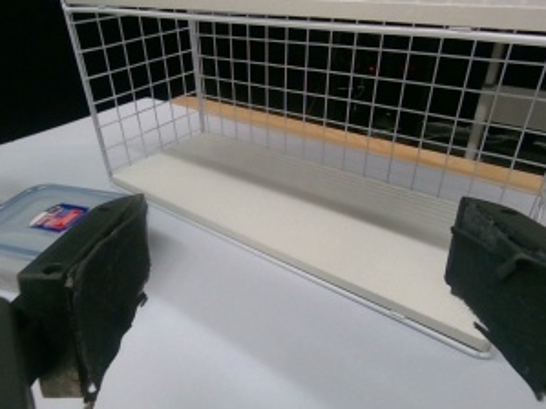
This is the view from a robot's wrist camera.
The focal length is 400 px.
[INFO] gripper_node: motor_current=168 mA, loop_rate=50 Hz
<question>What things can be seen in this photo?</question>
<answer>A white wire rack, a clear plastic container, a white table and two dark gripper fingers.</answer>
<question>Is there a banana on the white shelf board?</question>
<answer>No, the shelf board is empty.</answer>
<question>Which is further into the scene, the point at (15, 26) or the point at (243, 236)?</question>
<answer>the point at (15, 26)</answer>
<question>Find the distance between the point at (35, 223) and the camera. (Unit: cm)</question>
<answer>30.1 cm</answer>
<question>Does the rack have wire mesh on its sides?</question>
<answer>Yes, the rack has a wire mesh back and side.</answer>
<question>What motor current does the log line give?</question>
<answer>168 mA</answer>
